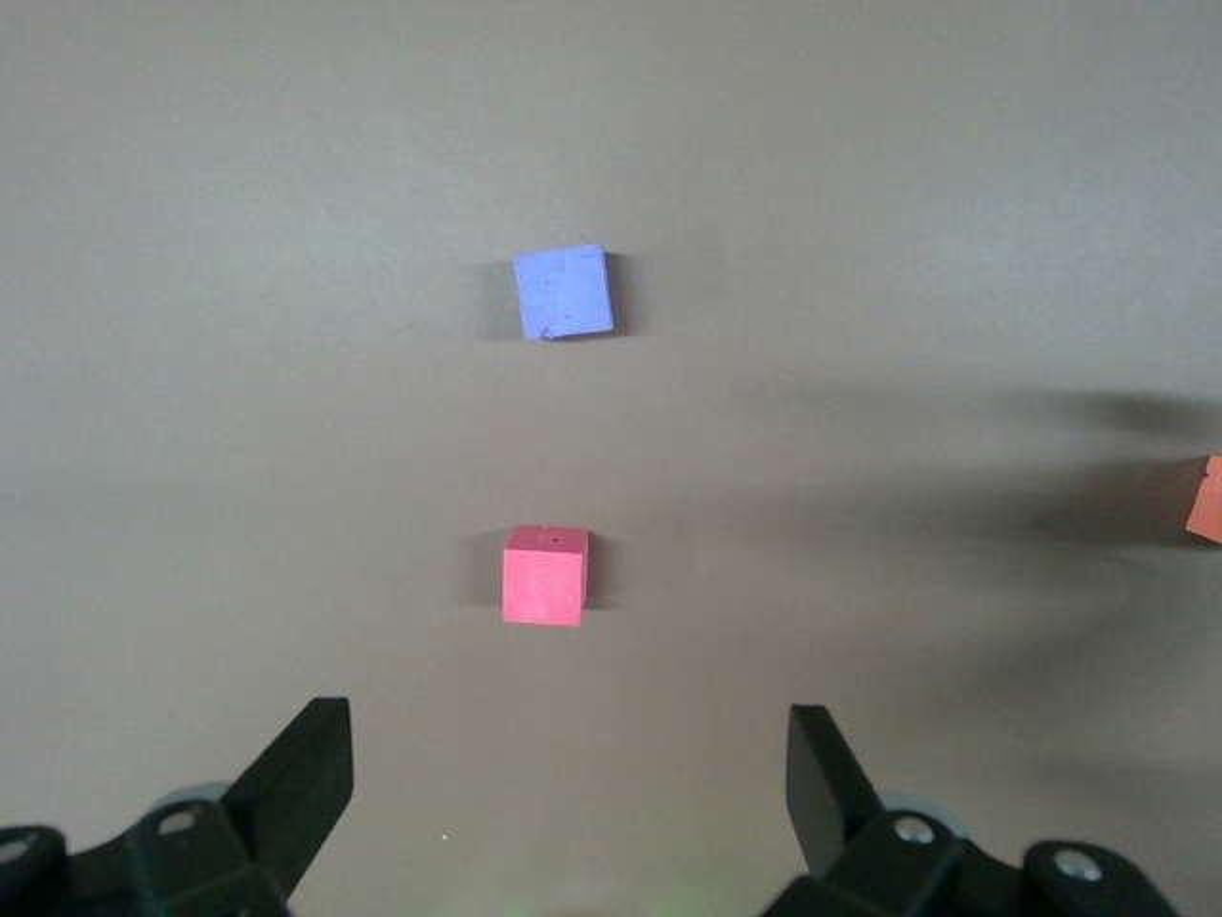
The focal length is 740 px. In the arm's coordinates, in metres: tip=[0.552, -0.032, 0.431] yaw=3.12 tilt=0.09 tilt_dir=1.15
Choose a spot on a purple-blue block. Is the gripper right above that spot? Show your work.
Purple-blue block: pixel (562, 281)
Going straight down, the gripper lands at: (622, 453)
Gap right in the image ≈ -0.038 m
Gap up in the image ≈ 0.129 m
Image right, in the arm's axes = (cos(yaw), sin(yaw)) = (cos(3.12), sin(3.12)) = (-1.000, 0.022)
Image up, in the arm's axes = (-sin(yaw), cos(yaw)) = (-0.022, -1.000)
Move = gap right · image right + gap up · image up = -0.038 · (-1.000, 0.022) + 0.129 · (-0.022, -1.000) = (0.035, -0.130) m
Goal = tip + move = (0.552, -0.032) + (0.035, -0.130) = (0.587, -0.162) m
Distance to move = √(0.035² + (-0.130)²) = 0.135 m
Lined up (within 0.02 m)? 0.135 ≥ 0.02, so no
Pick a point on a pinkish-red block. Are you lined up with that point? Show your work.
Pinkish-red block: pixel (545, 554)
Going straight down, the gripper lands at: (622, 453)
Gap right in the image ≈ -0.058 m
Gap up in the image ≈ -0.068 m
Image right, in the arm's axes = (cos(yaw), sin(yaw)) = (cos(3.12), sin(3.12)) = (-1.000, 0.022)
Image up, in the arm's axes = (-sin(yaw), cos(yaw)) = (-0.022, -1.000)
Move = gap right · image right + gap up · image up = -0.058 · (-1.000, 0.022) + (-0.068) · (-0.022, -1.000) = (0.059, 0.067) m
Goal = tip + move = (0.552, -0.032) + (0.059, 0.067) = (0.611, 0.035) m
Distance to move = √(0.059² + 0.067²) = 0.089 m
Lined up (within 0.02 m)? 0.089 ≥ 0.02, so no
